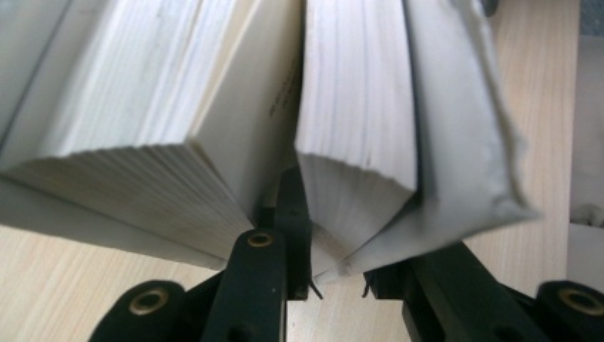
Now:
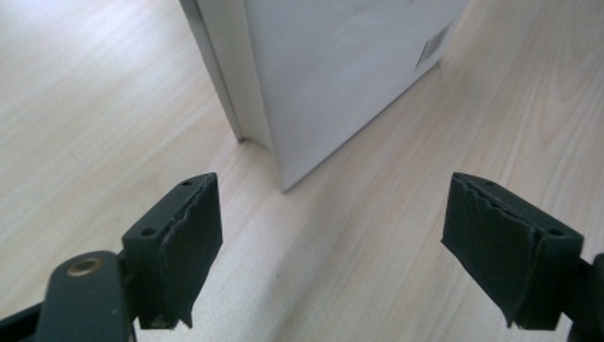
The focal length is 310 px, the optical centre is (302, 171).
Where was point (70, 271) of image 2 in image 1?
on the gripper
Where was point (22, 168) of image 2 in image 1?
[95, 296]
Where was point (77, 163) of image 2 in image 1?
[130, 279]
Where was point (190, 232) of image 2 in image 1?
on the gripper
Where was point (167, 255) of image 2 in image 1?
on the gripper
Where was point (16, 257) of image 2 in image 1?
out of view
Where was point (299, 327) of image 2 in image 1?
out of view
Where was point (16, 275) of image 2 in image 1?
out of view
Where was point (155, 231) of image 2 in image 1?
on the gripper
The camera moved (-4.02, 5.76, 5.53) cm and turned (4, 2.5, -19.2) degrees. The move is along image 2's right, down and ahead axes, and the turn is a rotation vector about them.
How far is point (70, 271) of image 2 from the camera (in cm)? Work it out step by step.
In image 1: it moves with the camera, so can't triangulate
Estimated depth ≈ 5.8 cm
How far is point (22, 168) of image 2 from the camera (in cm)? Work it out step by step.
In image 1: (95, 296)
Lens distortion: small
Corrected for the turn = (95, 296) rotated by (-4, -2.5, 19.2) degrees = (34, 243)
Parallax in y = 243 − 168 = 75 px
Pixels from centre = 243 − 171 = 72 px
Depth = (focal length × move down − pixels from centre × move ahead) / parallax = (310 × 5.76 − 72 × 5.53) / 75 = (1785.6 − 398.16) / 75 = 1387.44 / 75 = 18.5 cm
